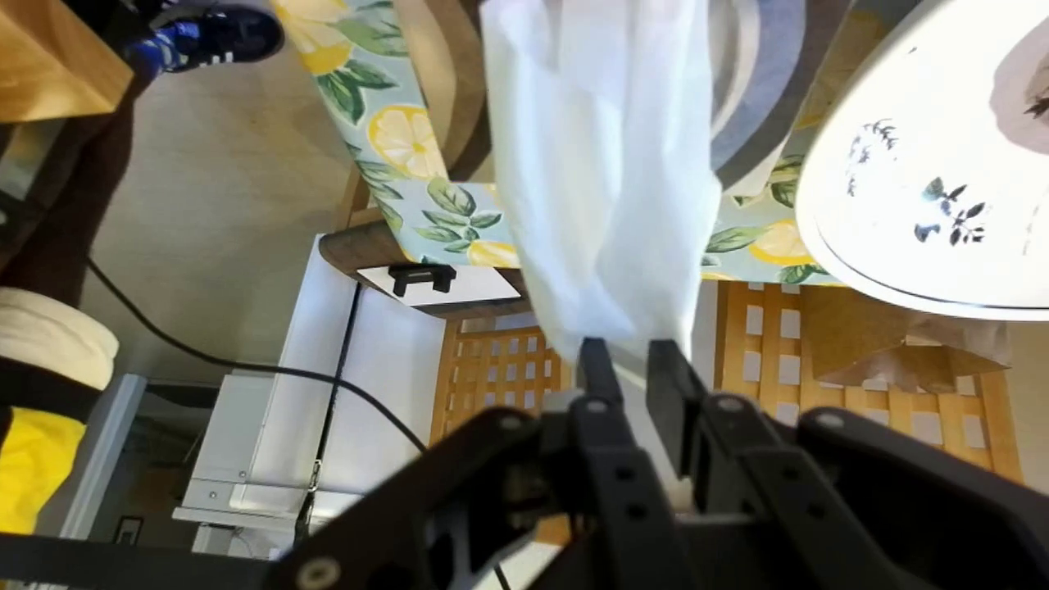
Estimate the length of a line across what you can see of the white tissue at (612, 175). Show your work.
Real span ≈ 5.3 cm
Edges: (497, 183), (710, 169)
Span in pixels = √((710 − 497)² + (183 − 169)²) = 213 px
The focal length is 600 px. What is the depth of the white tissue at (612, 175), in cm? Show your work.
Distance = focal length × real span ÷ span in pixels = 600 × 5.3 ÷ 213 = 14.9 cm
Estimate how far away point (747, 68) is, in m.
0.16
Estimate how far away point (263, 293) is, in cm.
272.2
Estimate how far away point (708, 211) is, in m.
0.15
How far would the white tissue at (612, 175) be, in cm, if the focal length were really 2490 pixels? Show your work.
Distance = focal length × real span ÷ span in pixels = 2490 × 5.3 ÷ 213 = 62.0 cm
